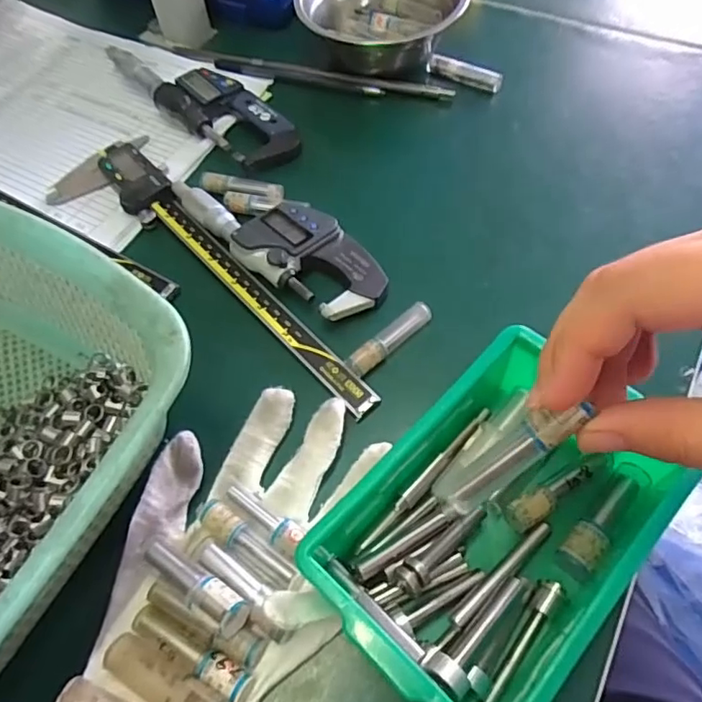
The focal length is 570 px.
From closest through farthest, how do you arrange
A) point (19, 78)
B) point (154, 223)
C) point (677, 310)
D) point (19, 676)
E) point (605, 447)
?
1. point (677, 310)
2. point (605, 447)
3. point (19, 676)
4. point (154, 223)
5. point (19, 78)

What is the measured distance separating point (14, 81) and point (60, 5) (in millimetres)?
113

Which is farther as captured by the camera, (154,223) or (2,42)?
(2,42)

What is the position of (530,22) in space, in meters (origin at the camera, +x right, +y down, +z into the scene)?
(0.149, -0.273, 0.471)

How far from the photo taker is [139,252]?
37.1 centimetres

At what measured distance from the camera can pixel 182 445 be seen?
0.286 meters

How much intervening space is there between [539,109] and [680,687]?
43.9cm

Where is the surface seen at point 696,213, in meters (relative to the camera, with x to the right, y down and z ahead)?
(0.214, -0.085, 0.351)

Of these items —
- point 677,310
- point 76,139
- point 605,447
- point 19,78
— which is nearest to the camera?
point 677,310

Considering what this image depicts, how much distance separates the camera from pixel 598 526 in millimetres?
249

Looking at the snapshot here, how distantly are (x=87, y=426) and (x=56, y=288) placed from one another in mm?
74

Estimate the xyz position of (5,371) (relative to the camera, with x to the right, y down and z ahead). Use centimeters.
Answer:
(-19.5, 1.2, 32.0)

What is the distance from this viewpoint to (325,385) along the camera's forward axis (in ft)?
1.013

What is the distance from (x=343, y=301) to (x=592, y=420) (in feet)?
0.576

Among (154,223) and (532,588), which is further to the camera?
(154,223)

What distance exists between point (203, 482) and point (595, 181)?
1.018ft

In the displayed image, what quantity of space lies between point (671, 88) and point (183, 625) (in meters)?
0.466

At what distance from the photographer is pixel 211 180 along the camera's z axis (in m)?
0.386

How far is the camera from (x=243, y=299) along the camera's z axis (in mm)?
340

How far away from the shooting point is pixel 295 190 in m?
0.392

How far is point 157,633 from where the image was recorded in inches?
9.57

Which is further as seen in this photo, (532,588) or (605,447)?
(532,588)

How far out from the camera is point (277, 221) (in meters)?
0.353
